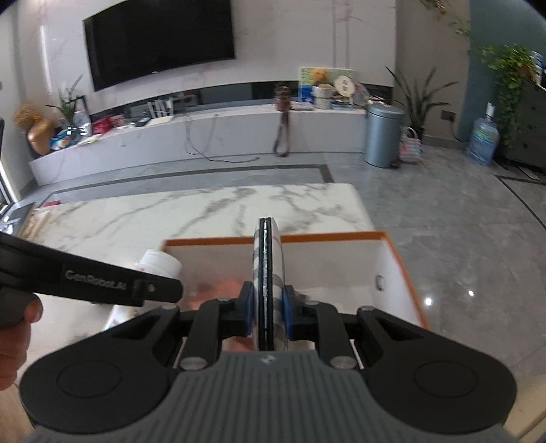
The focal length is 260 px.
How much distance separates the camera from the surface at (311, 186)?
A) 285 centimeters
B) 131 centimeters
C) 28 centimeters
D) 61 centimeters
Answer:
D) 61 centimeters
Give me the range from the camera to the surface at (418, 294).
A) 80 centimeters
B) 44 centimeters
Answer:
A) 80 centimeters
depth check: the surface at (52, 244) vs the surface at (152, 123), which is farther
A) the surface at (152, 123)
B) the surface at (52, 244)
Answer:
A) the surface at (152, 123)
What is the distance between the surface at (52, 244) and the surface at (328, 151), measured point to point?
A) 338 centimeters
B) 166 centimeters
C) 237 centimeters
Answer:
B) 166 centimeters
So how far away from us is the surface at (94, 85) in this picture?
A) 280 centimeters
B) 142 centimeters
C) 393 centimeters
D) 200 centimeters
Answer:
B) 142 centimeters
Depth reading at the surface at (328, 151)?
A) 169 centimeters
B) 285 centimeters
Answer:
A) 169 centimeters
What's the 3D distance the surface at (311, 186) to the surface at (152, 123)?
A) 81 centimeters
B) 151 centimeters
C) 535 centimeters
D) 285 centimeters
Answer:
B) 151 centimeters
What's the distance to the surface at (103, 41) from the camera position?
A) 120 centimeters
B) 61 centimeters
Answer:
A) 120 centimeters
